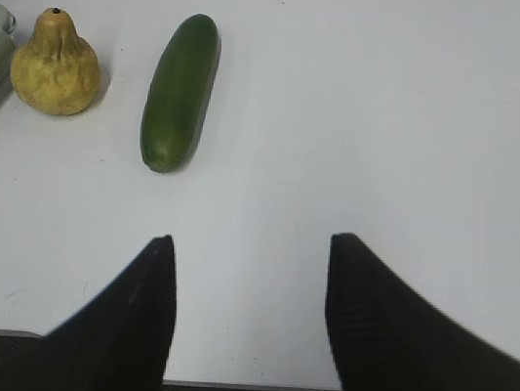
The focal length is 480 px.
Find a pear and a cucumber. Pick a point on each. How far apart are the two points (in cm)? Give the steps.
Pear: at (55, 51), depth: about 39.9 cm
Cucumber: at (178, 92), depth: about 40.6 cm
Difference across the image: about 10.5 cm
Depth difference = 40.6 - 39.9 = 0.7 cm
Straight-line distance = sqrt(difference across the image^2 + depth difference^2) = sqrt(10.5^2 + 0.7^2) = 10.5 cm
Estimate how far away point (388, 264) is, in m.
0.367
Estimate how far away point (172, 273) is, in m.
0.113
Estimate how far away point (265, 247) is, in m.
0.375
